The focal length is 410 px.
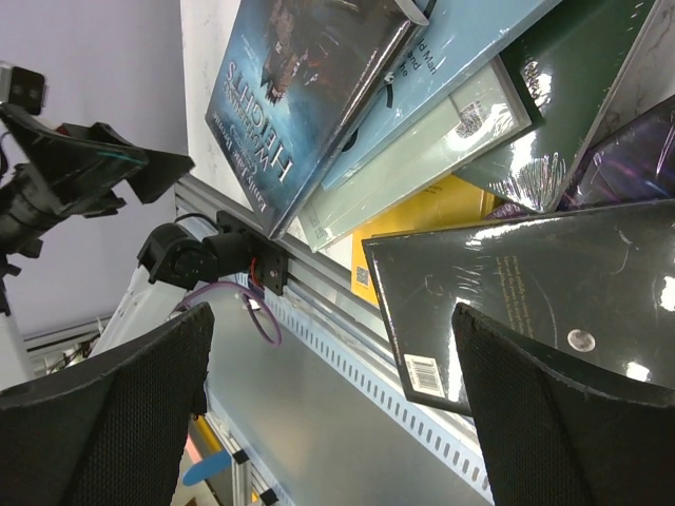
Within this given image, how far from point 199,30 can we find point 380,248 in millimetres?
505

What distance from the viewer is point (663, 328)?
201 mm

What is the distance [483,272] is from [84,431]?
9.32 inches

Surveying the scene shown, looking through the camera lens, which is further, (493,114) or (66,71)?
(66,71)

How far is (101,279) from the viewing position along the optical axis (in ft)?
2.667

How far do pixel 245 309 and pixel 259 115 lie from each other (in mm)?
422

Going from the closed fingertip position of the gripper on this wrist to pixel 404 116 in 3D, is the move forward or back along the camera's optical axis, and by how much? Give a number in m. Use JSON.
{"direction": "forward", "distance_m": 0.107}

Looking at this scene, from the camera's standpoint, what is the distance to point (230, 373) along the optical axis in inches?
32.21

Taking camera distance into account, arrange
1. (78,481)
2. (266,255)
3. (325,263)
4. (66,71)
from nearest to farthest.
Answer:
(78,481) < (325,263) < (266,255) < (66,71)

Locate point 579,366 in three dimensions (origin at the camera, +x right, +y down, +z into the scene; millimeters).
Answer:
(53, 24, 89)

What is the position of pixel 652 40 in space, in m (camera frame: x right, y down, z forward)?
(0.170, -0.115, 0.220)

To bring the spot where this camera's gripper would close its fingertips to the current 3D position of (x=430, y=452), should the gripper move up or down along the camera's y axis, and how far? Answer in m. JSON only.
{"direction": "down", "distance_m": 0.182}

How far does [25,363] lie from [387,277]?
1.395 ft

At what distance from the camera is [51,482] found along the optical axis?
0.066 metres

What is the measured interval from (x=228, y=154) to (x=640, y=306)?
0.336 m

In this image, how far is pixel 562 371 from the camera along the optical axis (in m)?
0.084

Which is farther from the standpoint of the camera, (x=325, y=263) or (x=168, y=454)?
(x=325, y=263)

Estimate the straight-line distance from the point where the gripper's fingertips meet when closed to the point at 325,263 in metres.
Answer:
0.352

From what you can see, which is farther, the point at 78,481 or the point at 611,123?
the point at 611,123

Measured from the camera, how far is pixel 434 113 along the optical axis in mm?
255

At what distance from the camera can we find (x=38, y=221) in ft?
1.309

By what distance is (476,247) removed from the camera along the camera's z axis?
0.261m

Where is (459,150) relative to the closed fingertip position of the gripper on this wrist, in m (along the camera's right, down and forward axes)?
(0.077, -0.084, 0.102)

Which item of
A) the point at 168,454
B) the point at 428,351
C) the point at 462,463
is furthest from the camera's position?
the point at 462,463

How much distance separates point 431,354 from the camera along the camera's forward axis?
0.318m

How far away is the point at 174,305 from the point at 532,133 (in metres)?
0.475

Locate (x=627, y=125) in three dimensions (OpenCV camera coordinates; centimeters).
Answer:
(15.3, -6.7, 21.4)
